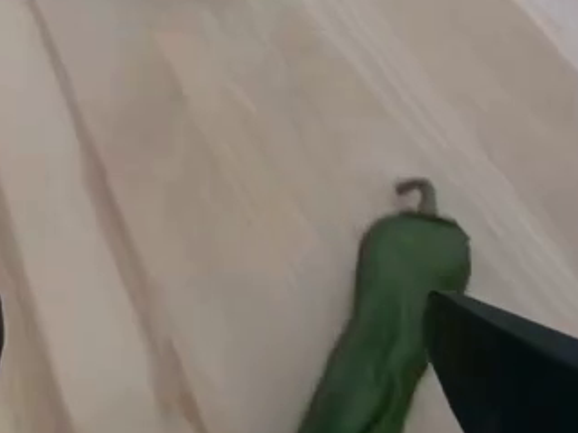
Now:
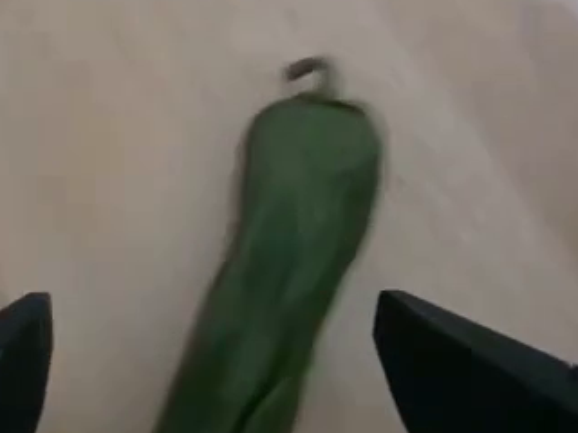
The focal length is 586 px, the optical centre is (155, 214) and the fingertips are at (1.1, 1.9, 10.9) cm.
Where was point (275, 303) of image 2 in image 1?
[381, 367]
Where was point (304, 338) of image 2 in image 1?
[403, 393]
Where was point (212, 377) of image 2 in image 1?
[332, 416]
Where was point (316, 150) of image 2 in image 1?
[418, 255]
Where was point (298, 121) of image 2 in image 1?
[404, 231]
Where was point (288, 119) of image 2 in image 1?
[395, 230]
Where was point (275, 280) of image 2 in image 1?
[381, 350]
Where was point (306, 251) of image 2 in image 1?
[406, 331]
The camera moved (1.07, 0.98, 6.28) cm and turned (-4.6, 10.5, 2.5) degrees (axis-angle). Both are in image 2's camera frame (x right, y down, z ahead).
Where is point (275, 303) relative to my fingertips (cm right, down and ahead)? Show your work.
Same point in image 1: (381, 367)
Lens distortion: small
With the camera's turn undone = (381, 367) rotated by (4.6, -10.5, -2.5) degrees = (267, 304)
Parallax in x = 267 − 275 = -8 px, too small to triangulate
Estimated depth ≈ 12.7 cm
Right of the camera = (x − centre x) × depth / focal length = (275 − 155) × 12.7 / 586 = 2.6 cm
Down from the camera = (y − centre y) × depth / focal length = (303 − 214) × 12.7 / 586 = 1.9 cm
Offset = (right, down, depth) − fingertips = (2.6, 1.9, 12.7) − (1.1, 1.9, 10.9) = (1.5, 0.0, 1.8) cm
Between the fingers? no
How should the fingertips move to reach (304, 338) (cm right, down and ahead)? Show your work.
Same point in image 1: (403, 393)
Lens distortion: small, but the shift is too small to rely on once the turn is undone
Estimated depth ≈ 12.8 cm
Right of the camera = (x − centre x) × depth / focal length = (304 − 155) × 12.8 / 586 = 3.3 cm
Down from the camera = (y − centre y) × depth / focal length = (338 − 214) × 12.8 / 586 = 2.7 cm
Offset = (right, down, depth) − fingertips = (3.3, 2.7, 12.8) − (1.1, 1.9, 10.9) = (2.2, 0.8, 1.9) cm
Between the fingers? maybe
